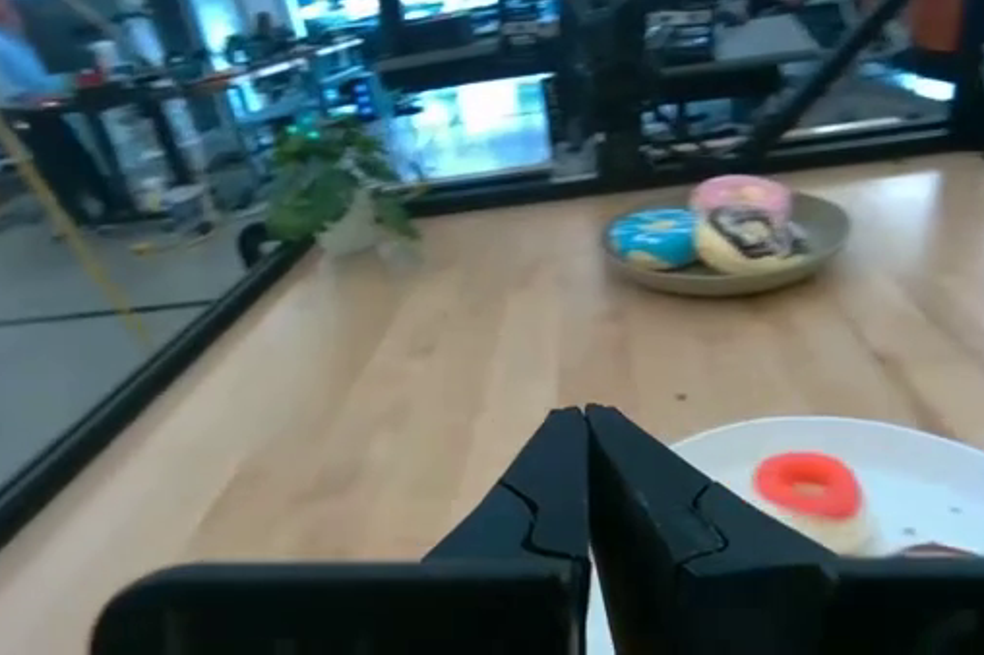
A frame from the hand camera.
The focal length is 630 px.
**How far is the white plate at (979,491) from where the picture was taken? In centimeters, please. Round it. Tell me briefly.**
Close to 25 cm.

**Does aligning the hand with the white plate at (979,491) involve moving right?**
Yes

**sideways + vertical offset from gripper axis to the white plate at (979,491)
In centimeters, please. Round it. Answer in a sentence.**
Move the gripper 17 cm right and 10 cm down.

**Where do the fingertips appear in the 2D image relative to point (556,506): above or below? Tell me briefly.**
The fingertips appear above point (556,506) in the 2D image.

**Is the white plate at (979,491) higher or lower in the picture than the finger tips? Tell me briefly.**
The white plate at (979,491) is lower in the picture.

